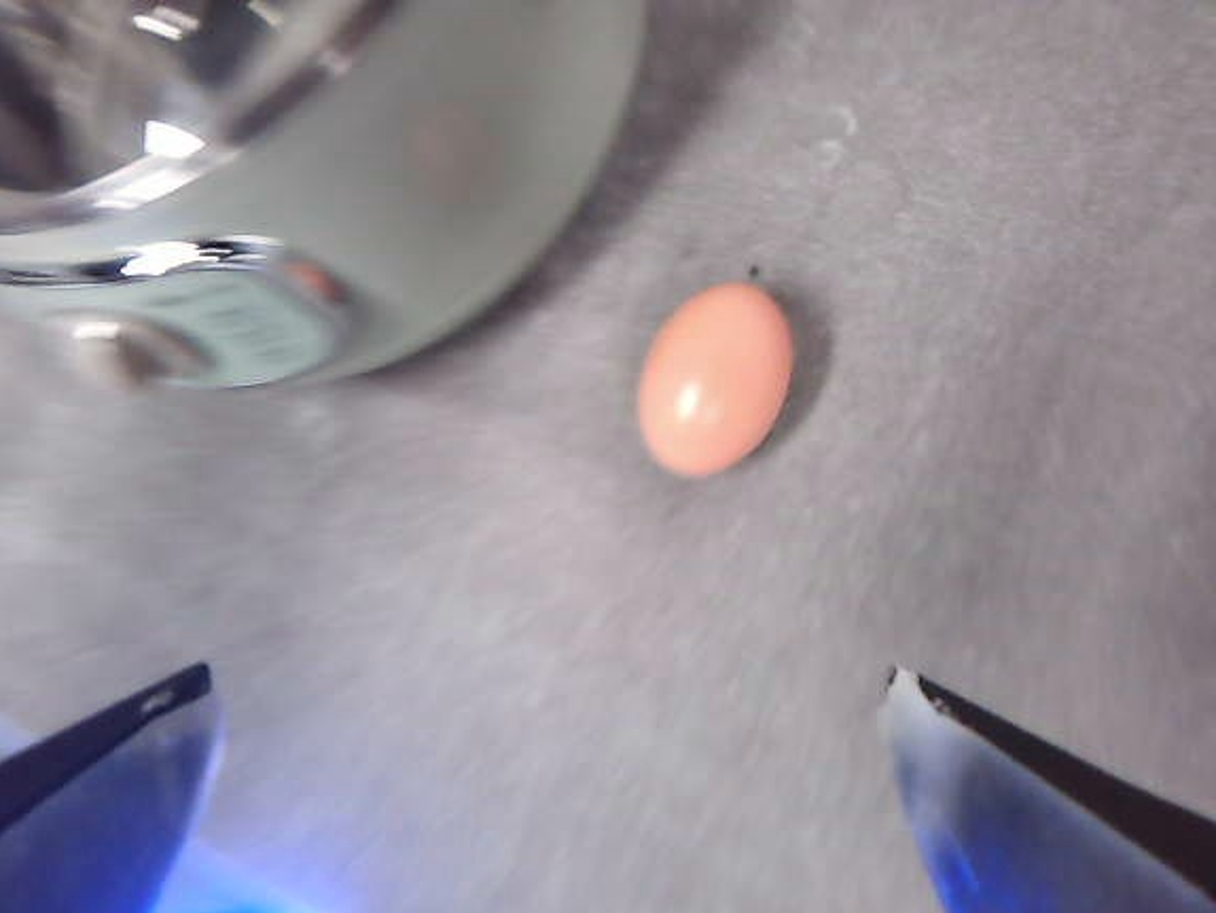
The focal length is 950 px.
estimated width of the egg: 4.3 cm.
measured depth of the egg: 27.8 cm.
